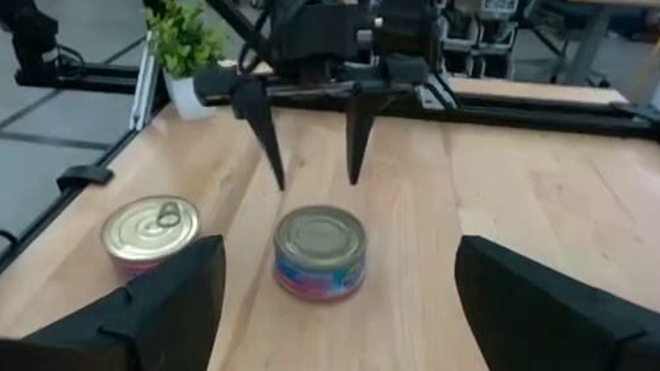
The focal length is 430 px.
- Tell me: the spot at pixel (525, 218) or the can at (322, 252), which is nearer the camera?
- the can at (322, 252)
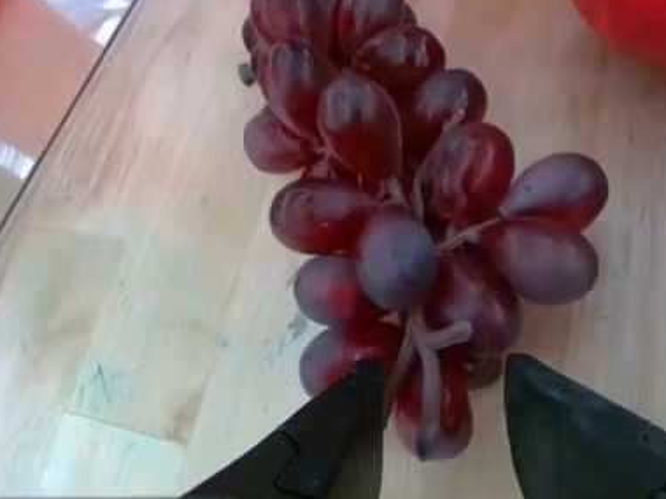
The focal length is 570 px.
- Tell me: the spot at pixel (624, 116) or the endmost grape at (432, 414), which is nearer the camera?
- the endmost grape at (432, 414)
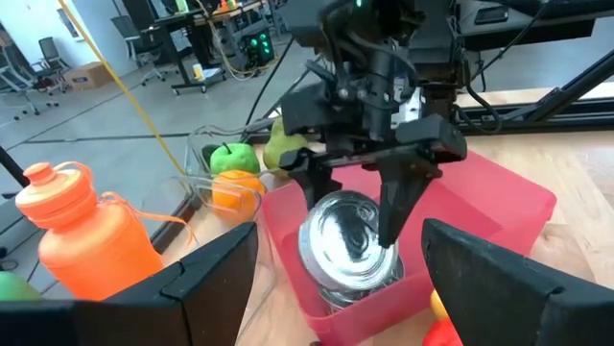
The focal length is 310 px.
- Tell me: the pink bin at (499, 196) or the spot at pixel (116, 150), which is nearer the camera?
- the pink bin at (499, 196)
